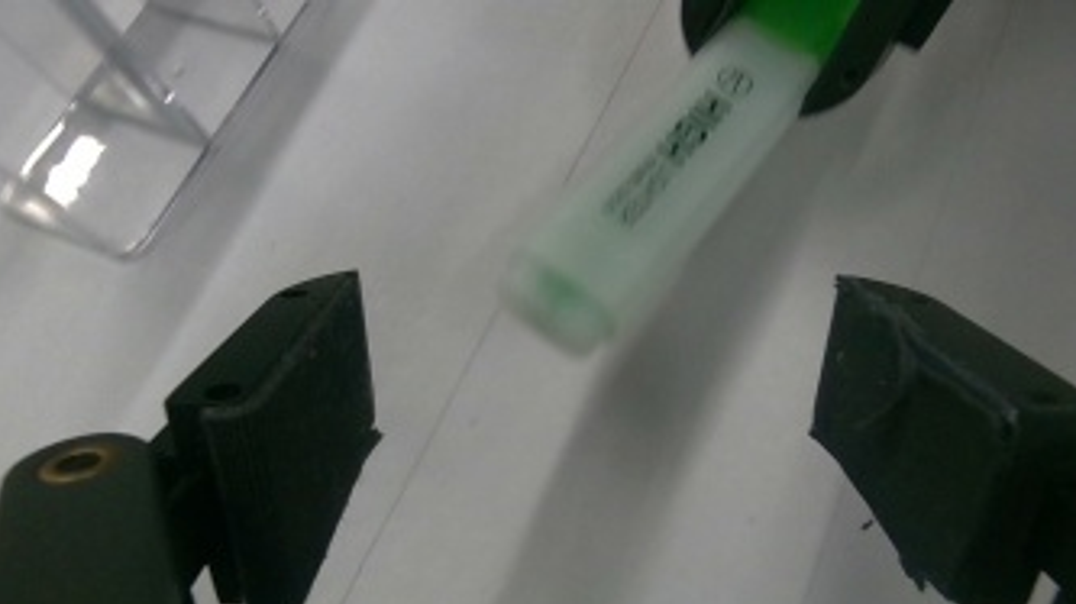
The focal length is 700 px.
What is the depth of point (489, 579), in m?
0.159
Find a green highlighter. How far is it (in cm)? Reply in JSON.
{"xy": [599, 263], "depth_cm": 12.2}
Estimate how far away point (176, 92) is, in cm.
21.8
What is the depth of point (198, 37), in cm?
22.4
